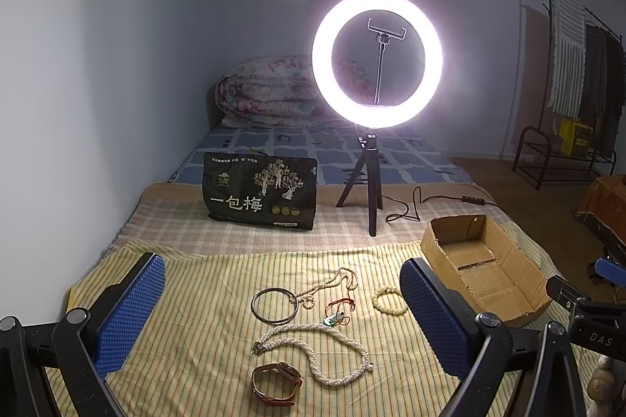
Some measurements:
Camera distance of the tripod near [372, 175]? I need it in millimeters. Estimated at 558 mm.
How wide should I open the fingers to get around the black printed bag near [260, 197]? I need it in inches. Around 5.6 in, I'd say.
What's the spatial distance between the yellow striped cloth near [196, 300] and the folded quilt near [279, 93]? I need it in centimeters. I get 102.0 cm.
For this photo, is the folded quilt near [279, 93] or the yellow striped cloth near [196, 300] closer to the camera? It looks like the yellow striped cloth is nearer.
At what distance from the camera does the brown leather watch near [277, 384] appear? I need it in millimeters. Maybe 279 mm.
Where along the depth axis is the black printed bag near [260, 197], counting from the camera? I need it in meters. Close to 0.569 m.
